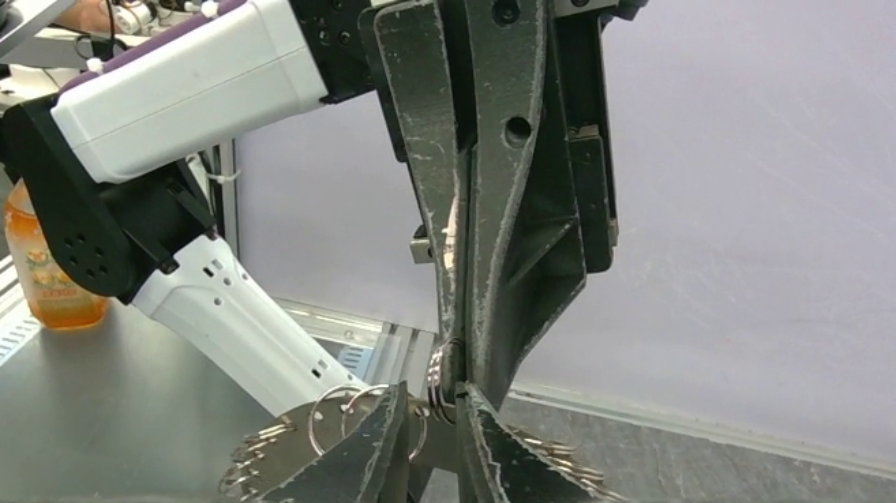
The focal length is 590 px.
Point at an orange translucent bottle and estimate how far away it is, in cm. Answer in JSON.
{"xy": [68, 307], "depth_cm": 65.5}
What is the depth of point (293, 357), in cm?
42.7
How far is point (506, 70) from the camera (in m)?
0.17
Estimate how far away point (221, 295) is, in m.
0.41
